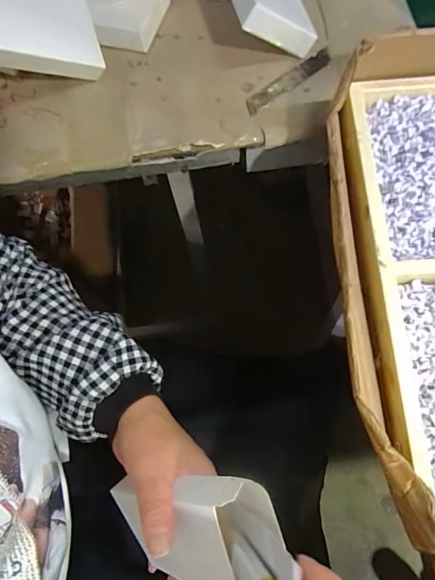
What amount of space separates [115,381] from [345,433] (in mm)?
828

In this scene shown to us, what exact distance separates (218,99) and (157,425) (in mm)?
293

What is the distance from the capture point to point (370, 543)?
84.5 cm

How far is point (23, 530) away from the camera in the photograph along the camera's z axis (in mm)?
216

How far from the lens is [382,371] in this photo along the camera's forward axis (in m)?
0.259

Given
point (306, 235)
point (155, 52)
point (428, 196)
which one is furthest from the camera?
point (306, 235)

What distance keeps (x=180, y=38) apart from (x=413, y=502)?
448mm

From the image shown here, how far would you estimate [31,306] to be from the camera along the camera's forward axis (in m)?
0.321

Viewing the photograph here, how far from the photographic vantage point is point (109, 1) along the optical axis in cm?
41.9

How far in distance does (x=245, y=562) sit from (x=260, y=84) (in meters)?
0.387

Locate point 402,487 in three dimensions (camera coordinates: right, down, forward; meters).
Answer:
(0.107, 0.114, 0.208)

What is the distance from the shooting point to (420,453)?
0.230 meters

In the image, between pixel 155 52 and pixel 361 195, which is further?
pixel 155 52

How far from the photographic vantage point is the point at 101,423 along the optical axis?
1.076 feet

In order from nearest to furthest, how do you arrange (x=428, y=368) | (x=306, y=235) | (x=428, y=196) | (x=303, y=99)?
(x=428, y=368), (x=428, y=196), (x=303, y=99), (x=306, y=235)

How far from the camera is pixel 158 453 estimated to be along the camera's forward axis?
0.814ft

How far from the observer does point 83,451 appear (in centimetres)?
32.9

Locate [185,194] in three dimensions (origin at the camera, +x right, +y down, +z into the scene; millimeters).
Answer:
(-40, -117, 528)

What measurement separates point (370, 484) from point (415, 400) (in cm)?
79.2

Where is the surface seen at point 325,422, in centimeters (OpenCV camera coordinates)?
(28.4, 35.0, 97.8)

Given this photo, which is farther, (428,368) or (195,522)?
(428,368)

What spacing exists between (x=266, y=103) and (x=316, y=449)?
0.858 metres

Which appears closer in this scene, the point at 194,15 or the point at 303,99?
the point at 303,99
